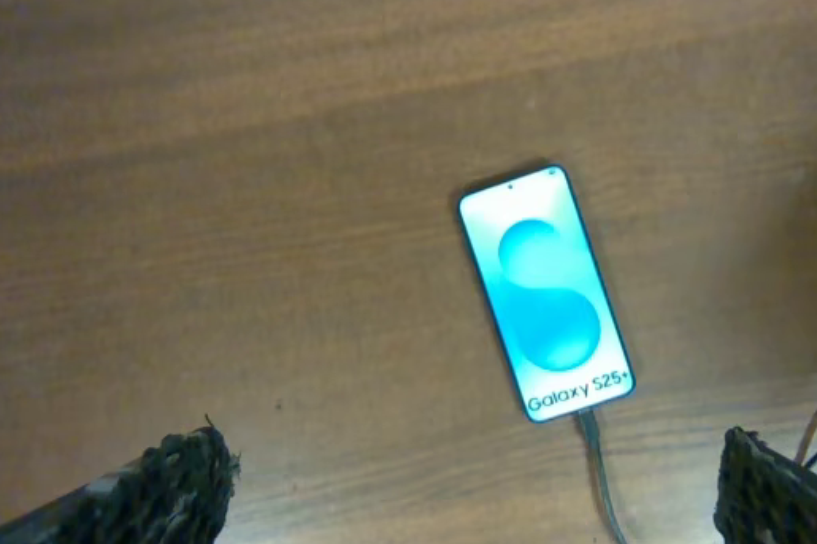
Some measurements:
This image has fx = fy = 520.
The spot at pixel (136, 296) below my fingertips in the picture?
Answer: no
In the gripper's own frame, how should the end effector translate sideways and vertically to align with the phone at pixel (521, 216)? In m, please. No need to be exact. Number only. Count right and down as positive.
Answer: [0.02, 0.04]
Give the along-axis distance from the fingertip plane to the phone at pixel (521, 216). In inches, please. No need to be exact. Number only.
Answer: 10
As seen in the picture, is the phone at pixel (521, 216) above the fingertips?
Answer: yes
